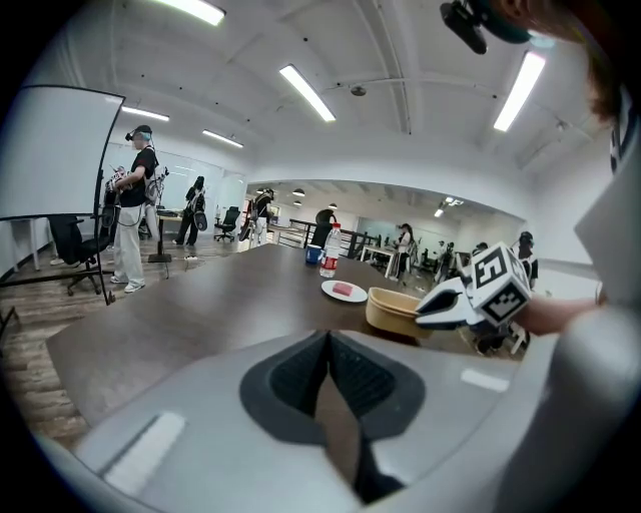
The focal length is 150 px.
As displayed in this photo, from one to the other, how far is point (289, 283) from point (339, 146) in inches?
154.09

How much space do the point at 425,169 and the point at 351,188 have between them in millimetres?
2374

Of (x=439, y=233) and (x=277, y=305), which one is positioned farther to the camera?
(x=439, y=233)

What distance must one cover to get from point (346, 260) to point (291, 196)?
4864 mm

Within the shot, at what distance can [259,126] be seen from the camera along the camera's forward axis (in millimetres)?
3386

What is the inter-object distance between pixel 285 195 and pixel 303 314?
5.691 meters

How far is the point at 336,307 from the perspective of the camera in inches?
15.36

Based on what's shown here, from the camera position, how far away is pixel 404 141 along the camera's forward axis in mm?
2556

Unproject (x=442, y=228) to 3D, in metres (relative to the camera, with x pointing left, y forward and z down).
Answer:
(-3.828, 4.092, -0.848)

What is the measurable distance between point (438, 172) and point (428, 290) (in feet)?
9.071

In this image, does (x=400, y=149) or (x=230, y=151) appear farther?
(x=230, y=151)

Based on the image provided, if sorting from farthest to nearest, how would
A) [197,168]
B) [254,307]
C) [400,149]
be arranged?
[197,168] → [400,149] → [254,307]

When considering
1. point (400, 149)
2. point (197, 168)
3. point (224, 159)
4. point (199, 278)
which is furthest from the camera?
point (224, 159)

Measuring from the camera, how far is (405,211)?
13.759ft

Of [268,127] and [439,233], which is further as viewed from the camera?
[439,233]

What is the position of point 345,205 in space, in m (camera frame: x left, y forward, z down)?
(-0.723, 4.790, -1.621)

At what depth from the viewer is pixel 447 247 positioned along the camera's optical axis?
406.6cm

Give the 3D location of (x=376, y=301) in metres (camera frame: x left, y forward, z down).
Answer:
(-0.108, 0.292, 0.094)

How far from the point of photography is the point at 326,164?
344.1cm

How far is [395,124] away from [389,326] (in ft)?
12.847

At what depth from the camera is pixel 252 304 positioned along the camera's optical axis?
0.317 metres

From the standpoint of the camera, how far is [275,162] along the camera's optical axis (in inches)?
165.56

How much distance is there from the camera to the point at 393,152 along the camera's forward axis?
2.699 metres
